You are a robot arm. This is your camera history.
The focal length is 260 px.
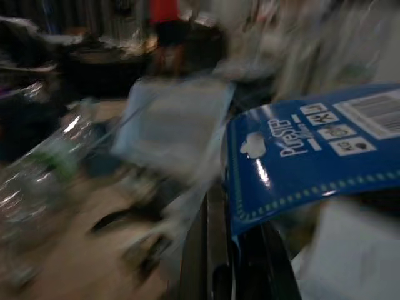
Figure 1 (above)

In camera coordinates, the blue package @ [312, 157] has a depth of 7 cm.
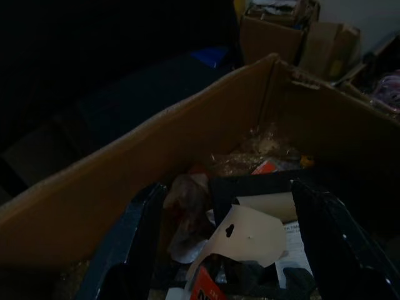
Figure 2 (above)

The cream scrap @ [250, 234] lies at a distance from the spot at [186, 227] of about 9 cm.
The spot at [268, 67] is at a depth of 39 cm.
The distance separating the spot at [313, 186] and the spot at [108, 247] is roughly 7 cm.
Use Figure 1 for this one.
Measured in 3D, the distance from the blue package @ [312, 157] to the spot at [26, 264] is 26 cm.
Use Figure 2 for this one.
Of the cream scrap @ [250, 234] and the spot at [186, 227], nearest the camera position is the cream scrap @ [250, 234].
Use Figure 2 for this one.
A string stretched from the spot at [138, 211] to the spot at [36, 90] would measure 30 cm.
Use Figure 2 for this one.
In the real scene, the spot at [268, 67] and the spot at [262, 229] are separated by 24 cm, point to point.
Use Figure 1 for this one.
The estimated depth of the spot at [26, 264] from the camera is 23 cm.
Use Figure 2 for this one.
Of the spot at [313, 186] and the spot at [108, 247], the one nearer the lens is the spot at [108, 247].
